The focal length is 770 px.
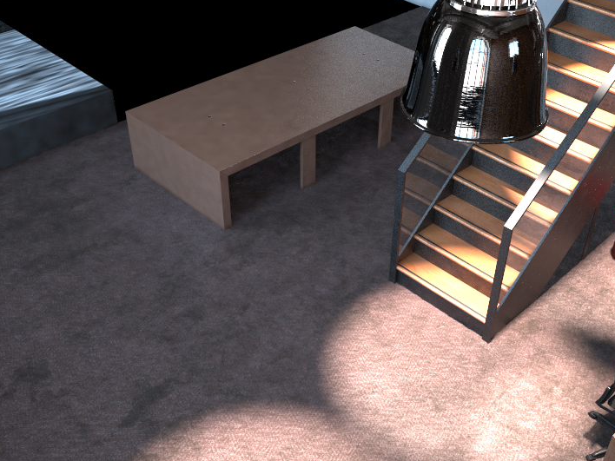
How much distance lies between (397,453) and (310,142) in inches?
150

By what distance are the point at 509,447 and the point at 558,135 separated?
2957mm

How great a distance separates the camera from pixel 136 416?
6.19m

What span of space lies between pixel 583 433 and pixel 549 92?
323 cm

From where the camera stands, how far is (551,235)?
6.76m

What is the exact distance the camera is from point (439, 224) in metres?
7.44

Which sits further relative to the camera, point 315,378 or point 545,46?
point 315,378

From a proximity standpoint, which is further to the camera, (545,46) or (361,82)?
(361,82)

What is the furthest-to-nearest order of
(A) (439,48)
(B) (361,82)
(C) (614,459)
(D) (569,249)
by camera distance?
(B) (361,82) → (D) (569,249) → (C) (614,459) → (A) (439,48)

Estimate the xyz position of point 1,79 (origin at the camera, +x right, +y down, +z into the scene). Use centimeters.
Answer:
(-376, -186, 982)

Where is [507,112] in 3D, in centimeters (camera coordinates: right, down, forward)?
(55, -32, 209)

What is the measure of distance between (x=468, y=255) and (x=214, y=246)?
2.58m

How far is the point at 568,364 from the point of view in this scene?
6.58 metres

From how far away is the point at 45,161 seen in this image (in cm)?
919

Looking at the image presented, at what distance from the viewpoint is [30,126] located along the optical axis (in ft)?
29.8

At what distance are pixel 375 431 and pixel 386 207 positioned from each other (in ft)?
10.1

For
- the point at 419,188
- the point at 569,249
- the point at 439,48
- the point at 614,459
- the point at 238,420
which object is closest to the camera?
the point at 439,48

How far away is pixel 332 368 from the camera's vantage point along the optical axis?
21.5ft

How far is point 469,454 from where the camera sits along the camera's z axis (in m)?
5.85

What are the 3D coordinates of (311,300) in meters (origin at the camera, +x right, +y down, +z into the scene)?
(0.04, 0.66, 7.25)

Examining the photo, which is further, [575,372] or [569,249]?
[569,249]

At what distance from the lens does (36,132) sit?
361 inches

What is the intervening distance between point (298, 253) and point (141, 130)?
89.9 inches
